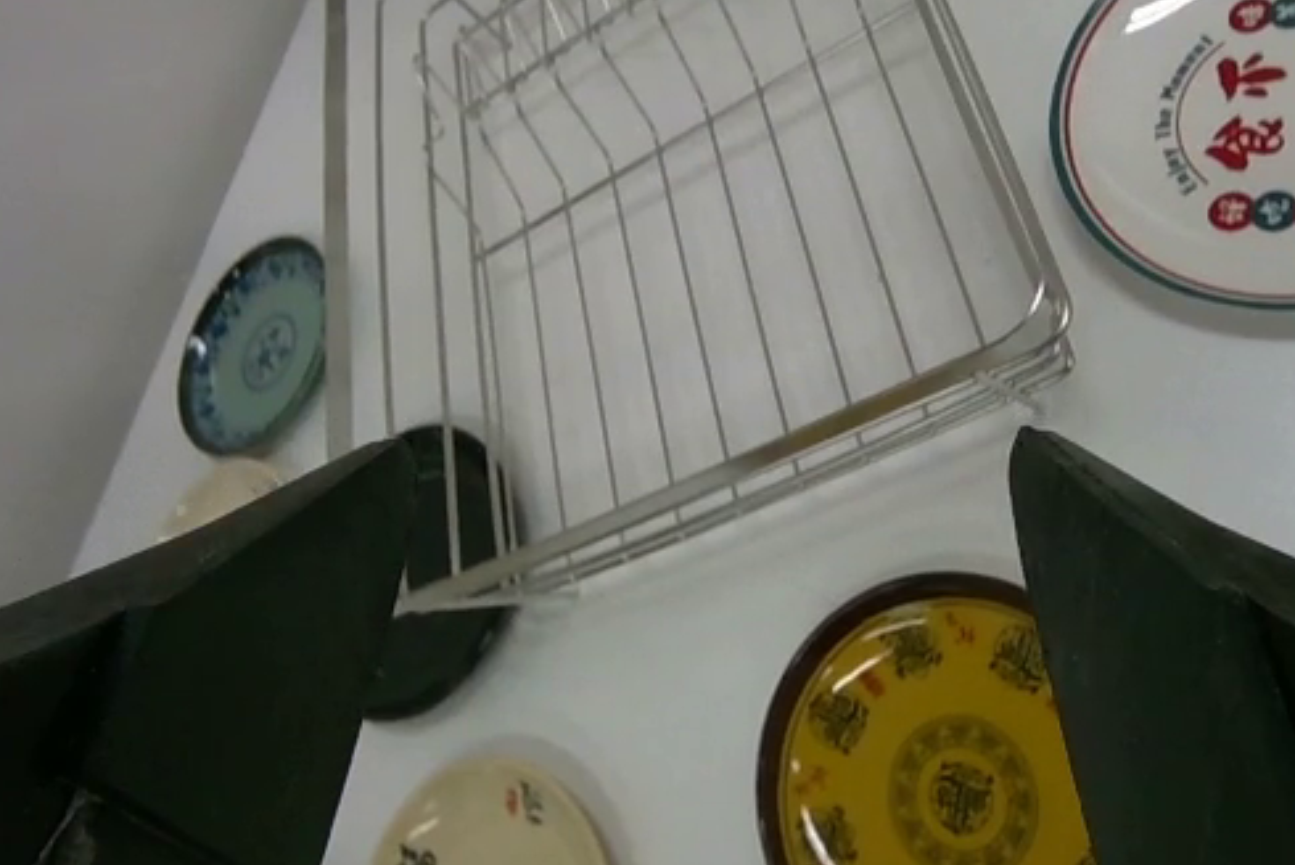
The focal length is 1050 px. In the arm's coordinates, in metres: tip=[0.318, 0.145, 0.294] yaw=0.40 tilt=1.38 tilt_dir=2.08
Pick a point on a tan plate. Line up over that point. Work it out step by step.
Tan plate: at (492, 858)
Where the gripper would land: (1137, 687)
Error right in the picture: about -0.286 m
Error up in the picture: about -0.050 m
Picture right, in the arm's axes = (cos(yaw), sin(yaw)) = (cos(0.40), sin(0.40)) = (0.921, 0.389)
Picture up, in the arm's axes = (-sin(yaw), cos(yaw)) = (-0.389, 0.921)
Move = error right * picture right + error up * picture up = -0.286 * (0.921, 0.389) + (-0.050) * (-0.389, 0.921) = (-0.244, -0.157) m
New position = tip + move = (0.318, 0.145) + (-0.244, -0.157) = (0.074, -0.012) m
Length of the move = sqrt((-0.244)^2 + (-0.157)^2) = 0.290 m
Lined up before the move (within 0.02 m)? 0.290 >= 0.02, so no
